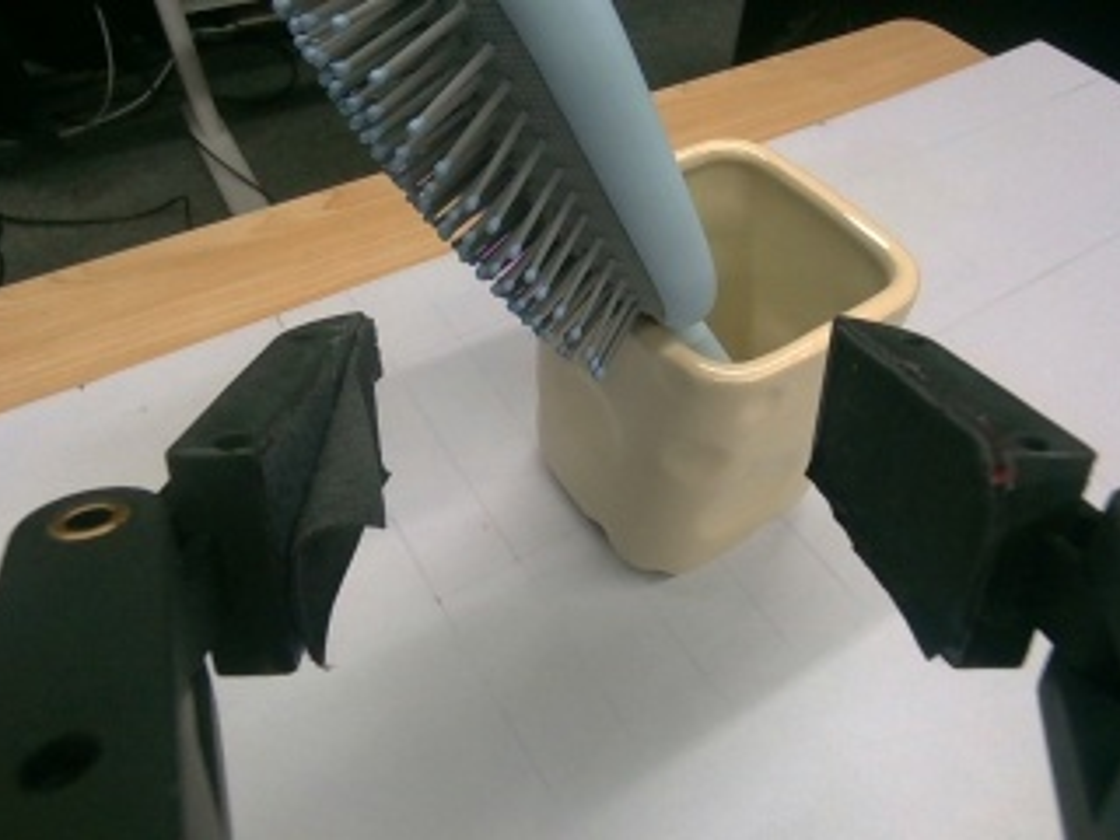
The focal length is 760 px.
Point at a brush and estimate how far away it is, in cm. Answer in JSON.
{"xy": [491, 96], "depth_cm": 12.0}
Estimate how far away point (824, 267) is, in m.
0.226
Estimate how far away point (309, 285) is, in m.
0.363
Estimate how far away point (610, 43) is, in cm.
11.5
